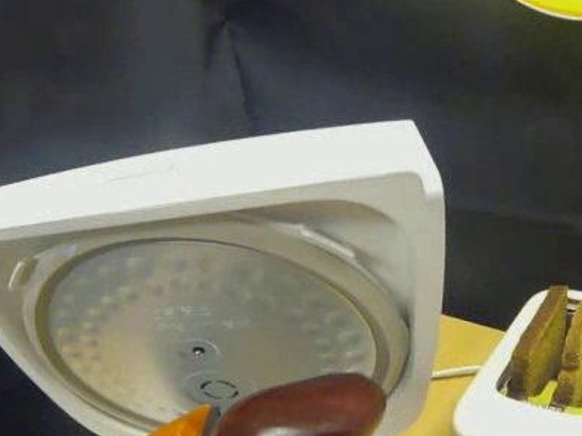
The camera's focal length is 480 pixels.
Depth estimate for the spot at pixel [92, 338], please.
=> 199 mm.
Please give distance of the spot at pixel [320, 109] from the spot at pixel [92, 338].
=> 517 mm.
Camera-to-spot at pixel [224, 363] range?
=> 202 mm.
